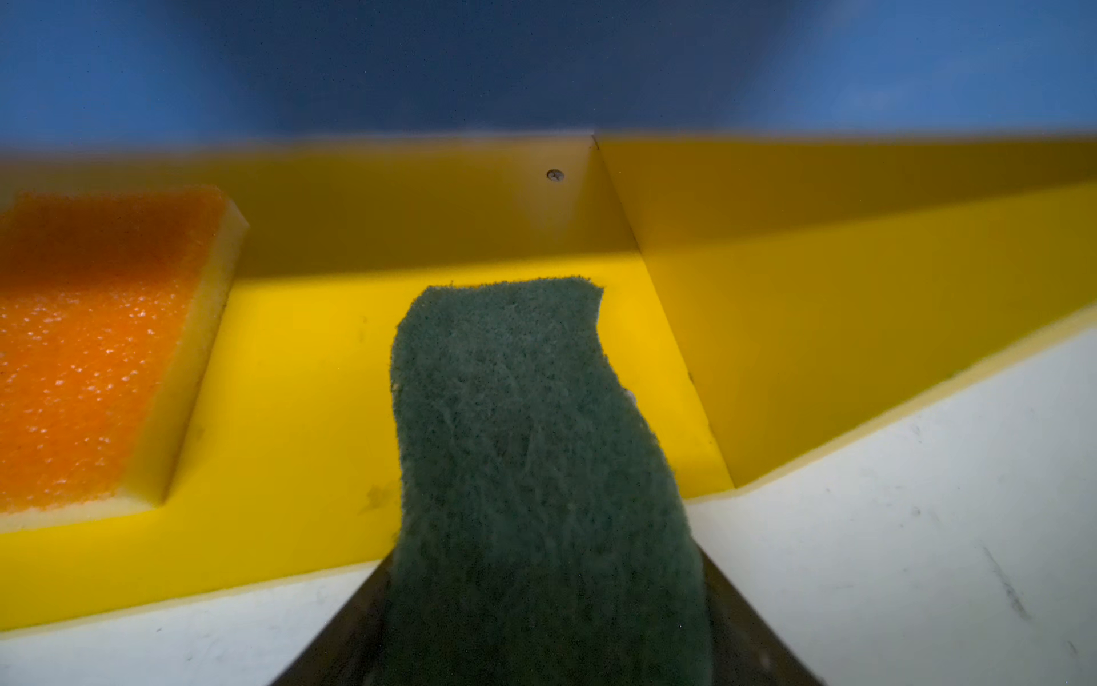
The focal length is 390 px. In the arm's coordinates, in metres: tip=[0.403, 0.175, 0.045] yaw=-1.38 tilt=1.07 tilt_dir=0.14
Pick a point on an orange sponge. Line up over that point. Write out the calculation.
Orange sponge: pixel (89, 356)
Where the gripper would land: (534, 569)
Gap right in the picture ≈ -0.134 m
Gap up in the picture ≈ 0.050 m
Picture right, in the arm's axes = (cos(yaw), sin(yaw)) = (cos(-1.38), sin(-1.38)) = (0.190, -0.982)
Picture up, in the arm's axes = (-sin(yaw), cos(yaw)) = (0.982, 0.190)
Move = gap right * picture right + gap up * picture up = -0.134 * (0.190, -0.982) + 0.050 * (0.982, 0.190) = (0.024, 0.141) m
Target = tip + move = (0.403, 0.175) + (0.024, 0.141) = (0.427, 0.316) m
Distance to move = sqrt(0.024^2 + 0.141^2) = 0.143 m
Lined up already (within 0.02 m)? 0.143 >= 0.02, so no
